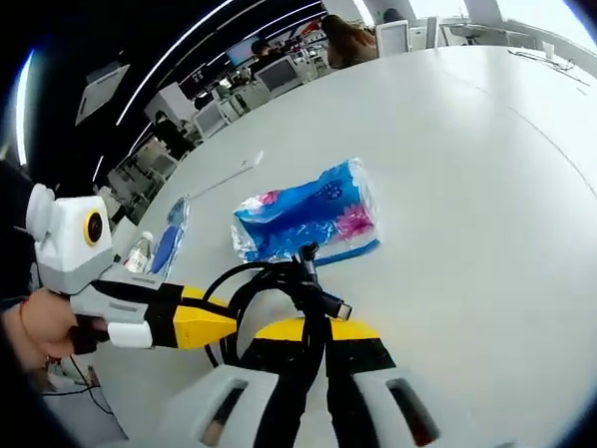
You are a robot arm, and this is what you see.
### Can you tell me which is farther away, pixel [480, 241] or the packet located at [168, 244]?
The packet located at [168, 244] is more distant.

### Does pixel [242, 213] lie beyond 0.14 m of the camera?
Yep.

